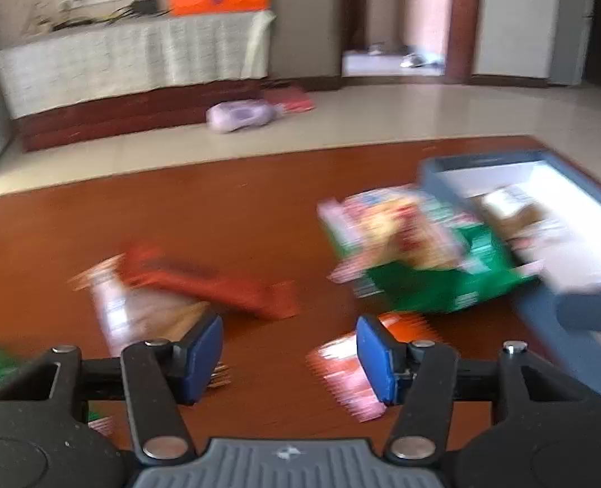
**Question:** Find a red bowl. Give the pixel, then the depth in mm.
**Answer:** not in view

**Question:** Does the photo show a red packet? True or false?
**Answer:** true

**Question:** Please report the distance between the lens and the surface at <466, 270>. (Unit: mm)
**Answer:** 238

**Question:** Estimate the true distance between the surface at <492, 372> and the reddish-brown table @ <11, 244>. (Unit: mm)
**Answer:** 408

